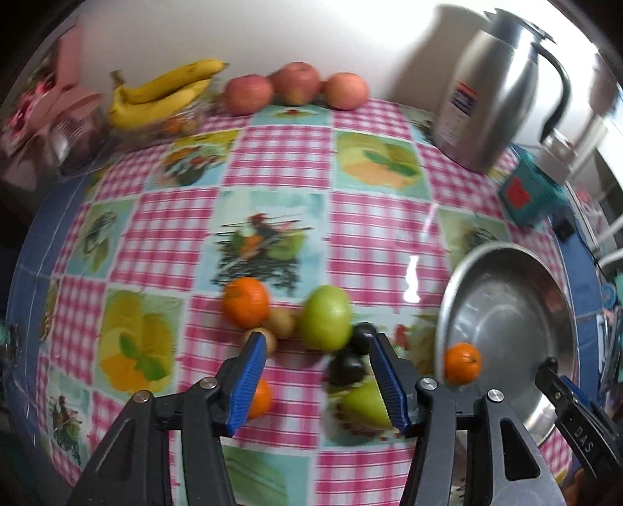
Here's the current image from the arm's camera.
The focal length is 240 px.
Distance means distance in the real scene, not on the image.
**Distance, the point at <211, 129> to the point at <335, 474>? Reply in plain English.**
Around 451 mm.

**Distance, the point at <458, 374> to the point at <401, 87>? Reply in plain English.**
Around 443 mm.

**Distance, the point at <428, 339> to the point at <392, 103>? Reply in plain English.**
Around 394 mm.

